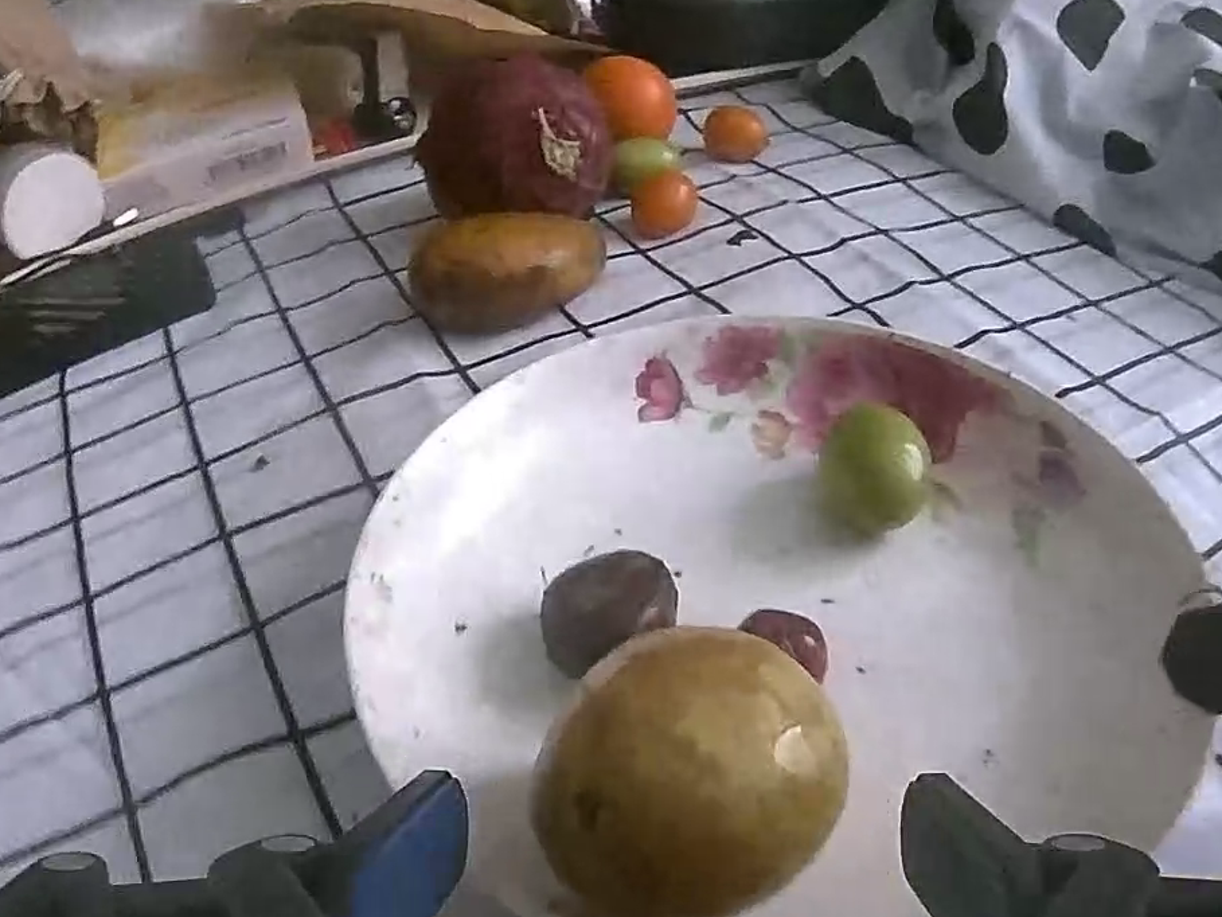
What depth would a depth sensor at the camera report for the round yellow-brown fruit at <690, 775> in cm? 15.2 centimeters
The round yellow-brown fruit at <690, 775> — how wide is it in reality in cm? 5.4 centimeters
